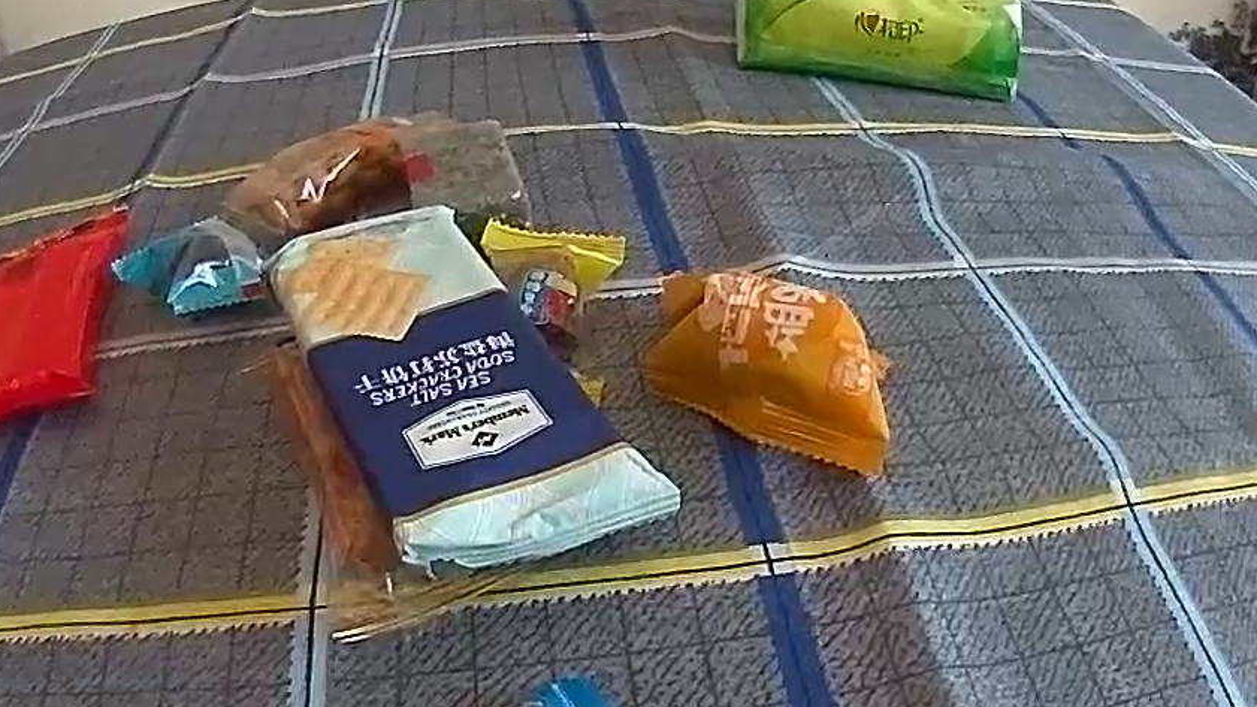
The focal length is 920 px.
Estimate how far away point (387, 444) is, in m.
0.191
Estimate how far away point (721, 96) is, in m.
0.378
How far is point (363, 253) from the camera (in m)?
0.238
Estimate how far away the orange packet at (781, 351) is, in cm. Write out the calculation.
True span ≈ 4.0 cm
Opposite edges: (752, 441), (802, 286)
Span in the image = √((802 − 752)² + (441 − 286)²) = 163 px
Depth = focal length × true span ÷ span in the image = 920 × 4.0 ÷ 163 = 22.6 cm
